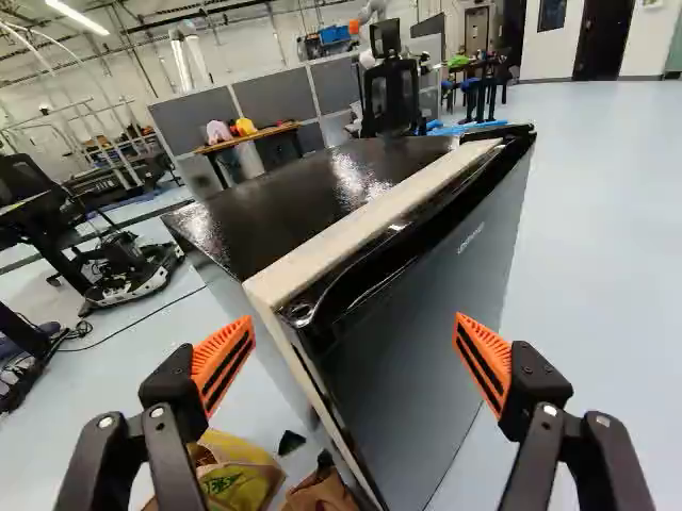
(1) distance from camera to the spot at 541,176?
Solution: 2.03 metres
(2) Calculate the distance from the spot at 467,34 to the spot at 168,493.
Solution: 9.71 metres
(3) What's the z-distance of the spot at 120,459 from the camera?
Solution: 0.10 metres
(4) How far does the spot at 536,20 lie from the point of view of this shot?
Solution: 5.32 metres
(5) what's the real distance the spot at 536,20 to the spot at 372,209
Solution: 8.34 metres
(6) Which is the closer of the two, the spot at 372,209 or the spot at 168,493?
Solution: the spot at 168,493
